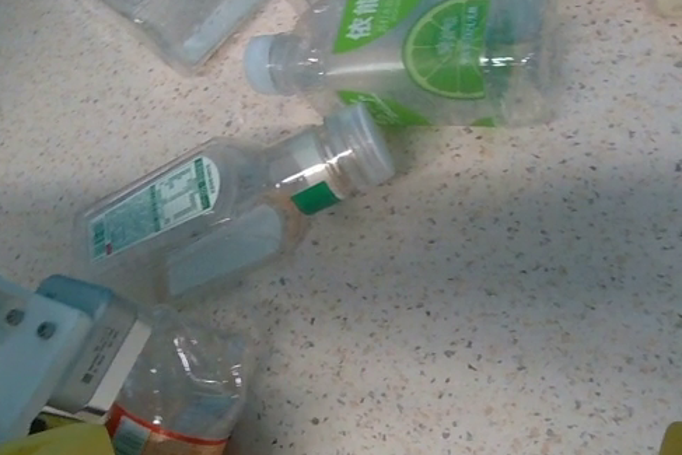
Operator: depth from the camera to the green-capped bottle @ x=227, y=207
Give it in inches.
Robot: 9.7 inches.
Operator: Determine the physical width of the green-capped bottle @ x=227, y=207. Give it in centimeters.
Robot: 6.4 centimeters.
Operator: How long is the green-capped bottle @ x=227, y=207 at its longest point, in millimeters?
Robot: 139 millimeters.
